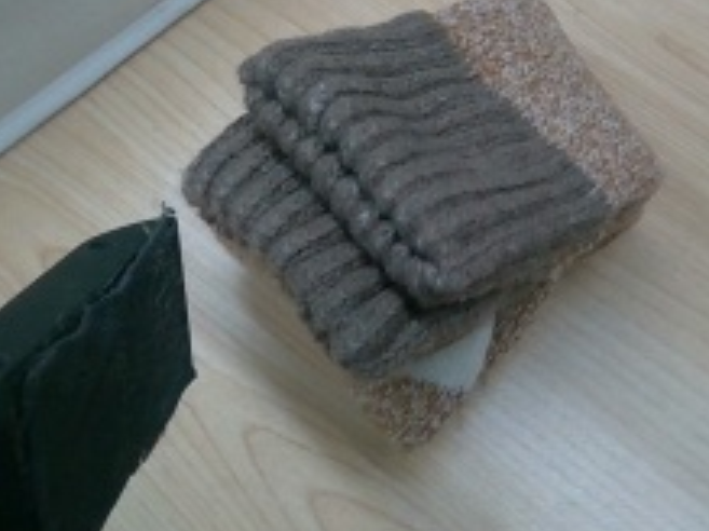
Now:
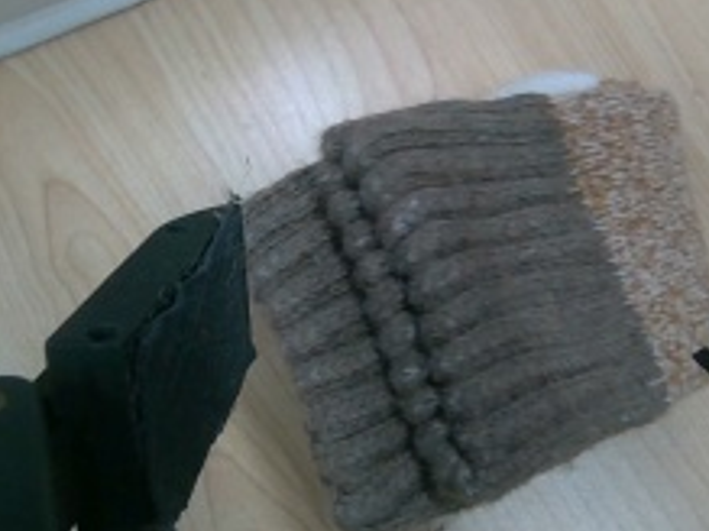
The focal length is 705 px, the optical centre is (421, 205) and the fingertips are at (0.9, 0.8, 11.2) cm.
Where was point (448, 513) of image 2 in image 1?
[440, 331]
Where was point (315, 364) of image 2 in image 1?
[285, 240]
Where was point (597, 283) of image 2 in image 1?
[515, 133]
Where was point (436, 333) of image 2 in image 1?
[371, 175]
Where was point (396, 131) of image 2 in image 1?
[294, 44]
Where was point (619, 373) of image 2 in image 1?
[556, 188]
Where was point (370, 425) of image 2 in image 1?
[346, 274]
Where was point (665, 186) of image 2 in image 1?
[551, 53]
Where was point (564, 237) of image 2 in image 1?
[473, 105]
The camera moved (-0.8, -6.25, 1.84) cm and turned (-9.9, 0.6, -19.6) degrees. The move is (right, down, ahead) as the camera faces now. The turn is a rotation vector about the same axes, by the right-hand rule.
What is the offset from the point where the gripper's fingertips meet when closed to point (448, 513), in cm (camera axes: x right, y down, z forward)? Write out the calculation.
In image 1: (440, 331)
Lens distortion: small
Without the rotation = (440, 331) rotated by (9.9, -0.6, 19.6) degrees = (410, 208)
Disparity in y = 208 − 513 = -305 px
Pixels from centre = 208 − 205 = 3 px
Depth = (focal length × move down − pixels from centre × move ahead) ÷ disparity = (705 × (-6.25) − 3 × 1.84) ÷ (-305) = (-4406.25 − 5.52) ÷ (-305) = -4411.77 ÷ (-305) = 14.5 cm
Right of the camera = (x − centre x) × depth ÷ focal length = (448 − 421) × 14.5 ÷ 705 = 0.6 cm
Down from the camera = (y − centre y) × depth ÷ focal length = (513 − 205) × 14.5 ÷ 705 = 6.3 cm
From the fingertips = (right, down, depth) − fingertips = (0.6, 6.3, 14.5) − (0.9, 0.8, 11.2) = (-0.3, 5.5, 3.3) cm
Would closing now pinch that exact spot? no
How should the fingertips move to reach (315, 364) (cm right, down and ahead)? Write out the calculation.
In image 1: (285, 240)
Lens distortion: small
Without the rotation = (285, 240) rotated by (9.9, -0.6, 19.6) degrees = (293, 70)
Disparity in y = 70 − 364 = -294 px
Pixels from centre = 70 − 205 = -135 px
Depth = (focal length × move down − pixels from centre × move ahead) ÷ disparity = (705 × (-6.25) − (-135) × 1.84) ÷ (-294) = (-4406.25 − (-248.4)) ÷ (-294) = -4157.85 ÷ (-294) = 14.1 cm
Right of the camera = (x − centre x) × depth ÷ focal length = (315 − 421) × 14.1 ÷ 705 = -2.1 cm
Down from the camera = (y − centre y) × depth ÷ focal length = (364 − 205) × 14.1 ÷ 705 = 3.2 cm
From the fingertips = (right, down, depth) − fingertips = (-2.1, 3.2, 14.1) − (0.9, 0.8, 11.2) = (-3.0, 2.4, 2.9) cm
Would closing now pinch that exact spot? no
